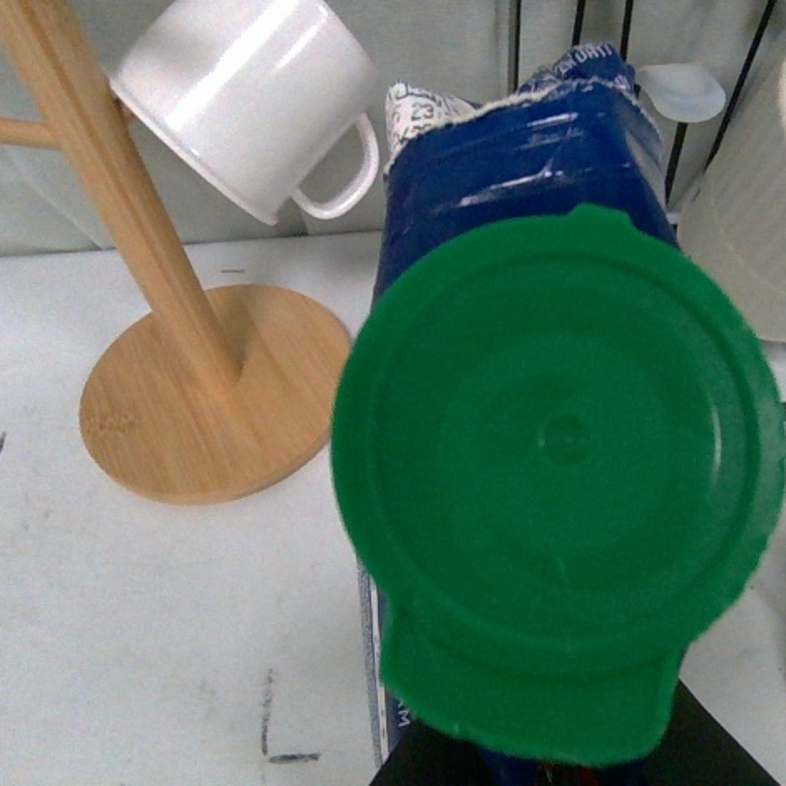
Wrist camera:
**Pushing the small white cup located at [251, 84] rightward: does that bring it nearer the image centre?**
yes

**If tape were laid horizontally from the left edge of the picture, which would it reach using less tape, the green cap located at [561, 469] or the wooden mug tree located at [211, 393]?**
the wooden mug tree

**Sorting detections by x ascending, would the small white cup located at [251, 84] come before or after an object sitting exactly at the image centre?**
before

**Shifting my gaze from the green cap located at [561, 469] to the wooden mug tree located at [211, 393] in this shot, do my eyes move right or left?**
left

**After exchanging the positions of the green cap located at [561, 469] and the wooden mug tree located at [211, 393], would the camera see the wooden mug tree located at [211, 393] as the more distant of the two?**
no

